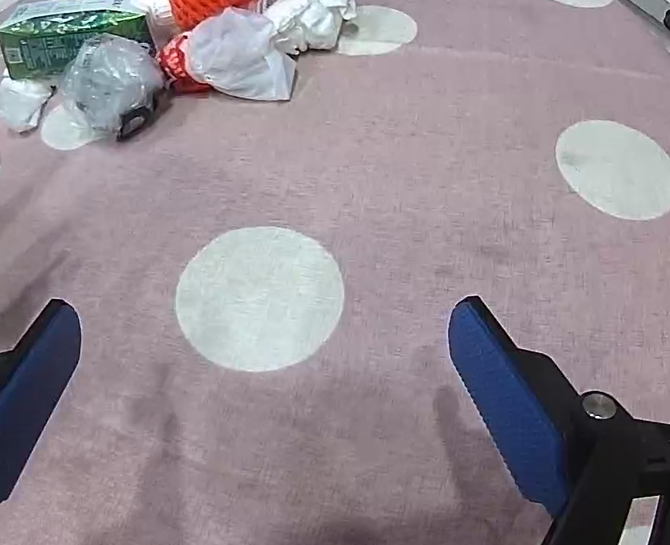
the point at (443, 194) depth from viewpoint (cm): 22
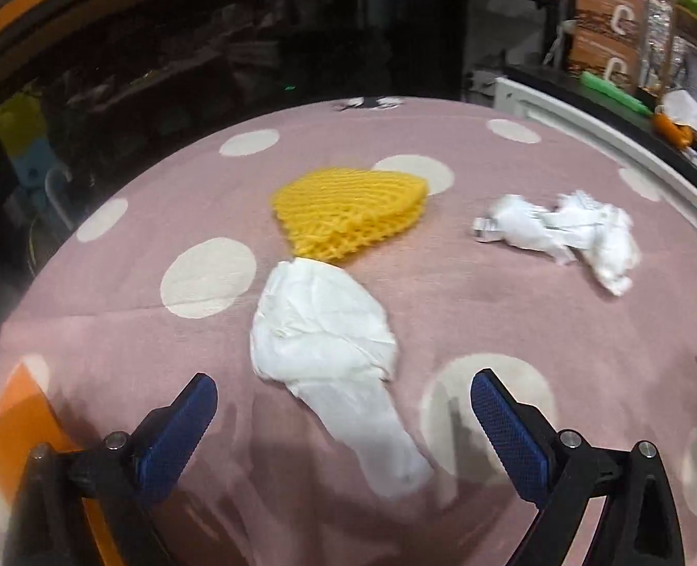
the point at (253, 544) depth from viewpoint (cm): 9
